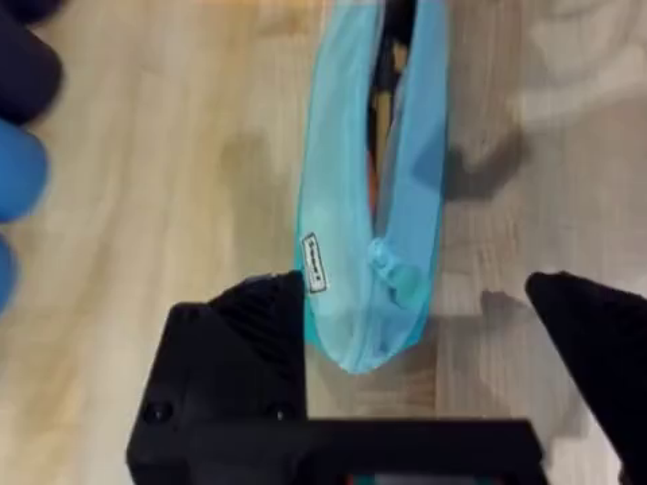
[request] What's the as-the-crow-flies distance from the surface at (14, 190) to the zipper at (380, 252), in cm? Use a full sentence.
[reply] A string stretched from the surface at (14, 190) to the zipper at (380, 252) would measure 27.2 cm.
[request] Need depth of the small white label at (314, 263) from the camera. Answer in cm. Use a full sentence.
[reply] The camera depth at the small white label at (314, 263) is 26.4 cm.
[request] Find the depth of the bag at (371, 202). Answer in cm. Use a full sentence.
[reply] The estimated depth of the bag at (371, 202) from the camera is 22.5 cm.
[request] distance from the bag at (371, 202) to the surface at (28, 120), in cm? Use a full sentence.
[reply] Between the bag at (371, 202) and the surface at (28, 120), the distance is 29.1 cm.
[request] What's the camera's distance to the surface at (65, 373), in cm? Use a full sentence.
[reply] In camera coordinates, the surface at (65, 373) has a depth of 32.5 cm.
